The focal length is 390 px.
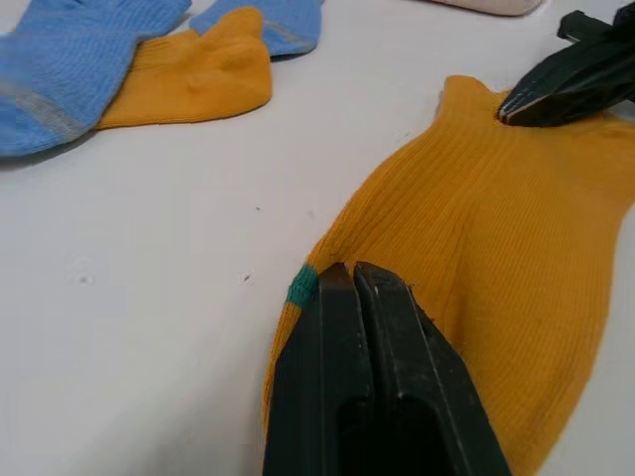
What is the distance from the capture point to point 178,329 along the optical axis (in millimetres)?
100

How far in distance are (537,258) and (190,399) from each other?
100 mm

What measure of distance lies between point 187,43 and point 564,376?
23.1 cm

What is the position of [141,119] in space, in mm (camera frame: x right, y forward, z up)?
(-75, 169, 50)

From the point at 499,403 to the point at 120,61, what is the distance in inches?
8.48

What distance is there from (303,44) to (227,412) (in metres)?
0.213

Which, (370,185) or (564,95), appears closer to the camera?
(370,185)

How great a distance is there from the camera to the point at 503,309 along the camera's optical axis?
10.0 cm

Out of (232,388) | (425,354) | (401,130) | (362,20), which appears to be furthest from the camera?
(362,20)

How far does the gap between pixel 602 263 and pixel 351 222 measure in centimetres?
7.6

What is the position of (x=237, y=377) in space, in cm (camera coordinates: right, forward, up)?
(-1.8, 9.2, -3.3)

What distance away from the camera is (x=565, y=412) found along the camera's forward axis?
8.6 cm

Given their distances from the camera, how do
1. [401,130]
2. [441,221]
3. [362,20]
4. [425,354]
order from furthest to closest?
[362,20] → [401,130] → [441,221] → [425,354]

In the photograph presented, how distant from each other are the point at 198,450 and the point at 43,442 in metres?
0.032

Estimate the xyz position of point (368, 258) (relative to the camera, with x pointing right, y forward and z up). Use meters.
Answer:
(0.014, 0.109, -0.006)

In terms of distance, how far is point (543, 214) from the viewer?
0.127 m

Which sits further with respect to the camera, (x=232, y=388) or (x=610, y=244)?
(x=610, y=244)

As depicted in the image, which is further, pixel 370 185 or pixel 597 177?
pixel 597 177

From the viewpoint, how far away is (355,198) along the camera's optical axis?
11.9cm

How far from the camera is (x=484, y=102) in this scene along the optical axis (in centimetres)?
18.7

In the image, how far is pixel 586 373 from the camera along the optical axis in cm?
9.3

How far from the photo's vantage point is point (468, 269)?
10.9 centimetres

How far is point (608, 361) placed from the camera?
0.098 meters
